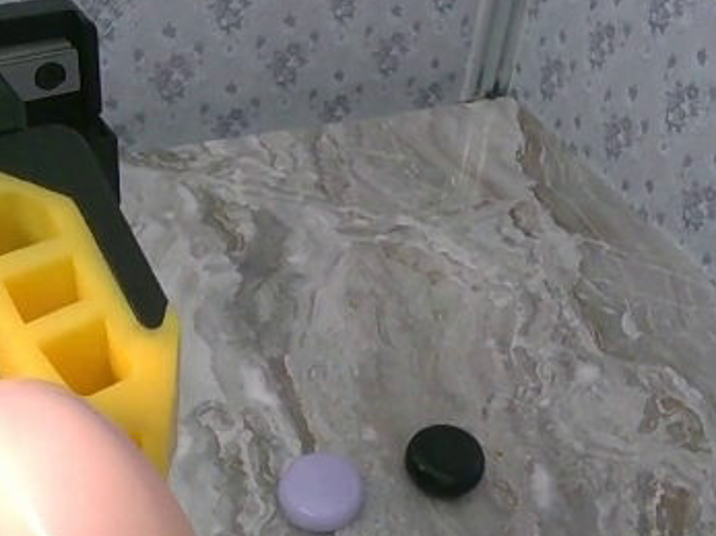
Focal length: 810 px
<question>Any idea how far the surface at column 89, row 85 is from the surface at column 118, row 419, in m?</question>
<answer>Roughly 0.079 meters.</answer>
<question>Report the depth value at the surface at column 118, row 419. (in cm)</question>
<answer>It's roughly 11.6 centimeters from the lens.</answer>
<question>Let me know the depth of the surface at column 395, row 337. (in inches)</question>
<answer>I'd say 23.1 inches.</answer>
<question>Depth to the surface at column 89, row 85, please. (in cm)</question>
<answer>Estimated at 16.6 centimeters.</answer>
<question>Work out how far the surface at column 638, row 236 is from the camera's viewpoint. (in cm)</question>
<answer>71.1 centimeters.</answer>
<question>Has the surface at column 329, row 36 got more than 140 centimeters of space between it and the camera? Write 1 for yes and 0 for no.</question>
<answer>0</answer>
